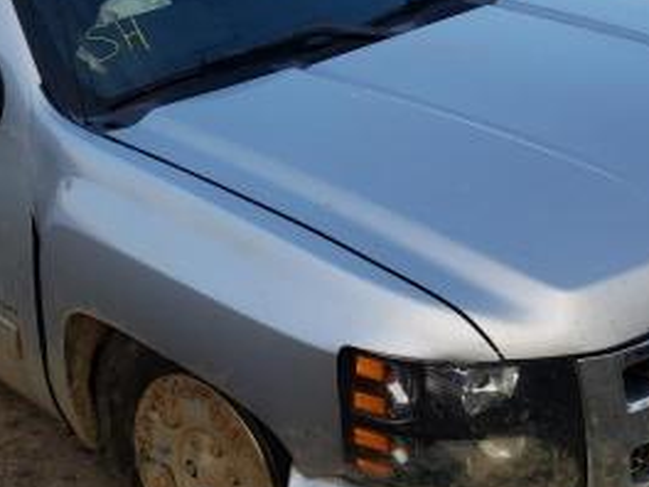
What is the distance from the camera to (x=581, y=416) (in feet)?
7.25

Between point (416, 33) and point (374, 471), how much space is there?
1369 millimetres

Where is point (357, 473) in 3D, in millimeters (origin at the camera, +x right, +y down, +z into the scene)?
(61, 431, 2317)

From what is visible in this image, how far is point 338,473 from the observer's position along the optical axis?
2340 mm

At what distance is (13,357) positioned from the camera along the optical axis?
10.5 ft

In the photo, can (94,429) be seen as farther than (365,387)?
Yes

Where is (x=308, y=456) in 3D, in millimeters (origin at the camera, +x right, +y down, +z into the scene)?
(-32, 408, 2361)

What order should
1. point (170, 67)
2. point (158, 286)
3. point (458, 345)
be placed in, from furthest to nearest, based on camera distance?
point (170, 67), point (158, 286), point (458, 345)

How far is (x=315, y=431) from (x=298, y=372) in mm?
121

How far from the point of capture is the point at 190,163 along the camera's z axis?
8.54 feet

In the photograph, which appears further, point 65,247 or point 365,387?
point 65,247

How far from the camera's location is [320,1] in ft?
10.8

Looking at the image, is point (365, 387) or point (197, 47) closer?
point (365, 387)

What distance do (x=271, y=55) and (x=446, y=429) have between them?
1226 mm

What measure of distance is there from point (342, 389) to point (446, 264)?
0.30 meters

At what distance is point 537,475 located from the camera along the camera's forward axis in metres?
2.24

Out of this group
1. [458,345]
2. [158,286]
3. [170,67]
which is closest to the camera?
[458,345]

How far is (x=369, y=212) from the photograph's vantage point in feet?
7.74

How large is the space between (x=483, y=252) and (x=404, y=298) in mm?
180

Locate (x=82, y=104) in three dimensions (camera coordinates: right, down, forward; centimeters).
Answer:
(-58, -33, 286)

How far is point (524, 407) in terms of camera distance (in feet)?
7.20

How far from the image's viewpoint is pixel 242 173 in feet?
8.33

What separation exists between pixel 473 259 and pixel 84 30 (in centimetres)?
128
